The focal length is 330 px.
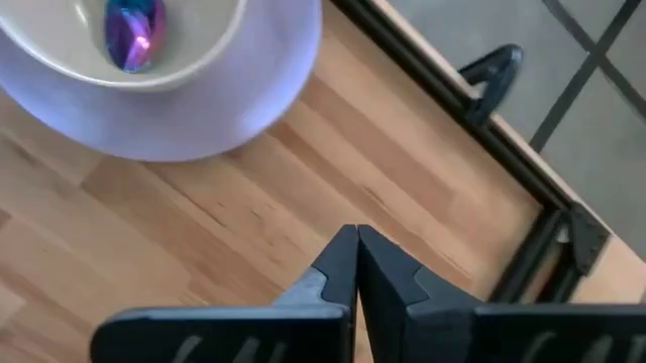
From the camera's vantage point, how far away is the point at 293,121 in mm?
309

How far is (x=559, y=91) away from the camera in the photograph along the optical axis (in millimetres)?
1494

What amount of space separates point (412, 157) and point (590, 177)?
5.503ft

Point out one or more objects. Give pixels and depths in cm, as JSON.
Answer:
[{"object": "iridescent spoon", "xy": [132, 31], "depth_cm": 23.5}]

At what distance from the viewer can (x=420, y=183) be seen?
351 millimetres

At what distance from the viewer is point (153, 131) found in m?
0.263

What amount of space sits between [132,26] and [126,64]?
1.09 inches

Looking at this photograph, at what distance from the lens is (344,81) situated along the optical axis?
32.4 cm

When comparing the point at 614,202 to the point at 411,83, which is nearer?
the point at 411,83

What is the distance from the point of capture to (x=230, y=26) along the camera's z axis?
0.216 meters

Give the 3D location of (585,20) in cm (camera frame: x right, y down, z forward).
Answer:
(123.5, -78.0, 155.2)

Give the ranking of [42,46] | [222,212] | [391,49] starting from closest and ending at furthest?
[42,46] → [222,212] → [391,49]

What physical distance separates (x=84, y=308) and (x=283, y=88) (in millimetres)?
242

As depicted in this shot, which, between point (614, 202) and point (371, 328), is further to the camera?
point (614, 202)

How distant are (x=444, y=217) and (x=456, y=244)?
35 millimetres

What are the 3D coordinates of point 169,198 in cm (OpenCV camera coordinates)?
(-13.6, 1.3, 27.6)

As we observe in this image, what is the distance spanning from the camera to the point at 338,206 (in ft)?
1.059

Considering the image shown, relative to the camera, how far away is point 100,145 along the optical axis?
0.239 meters
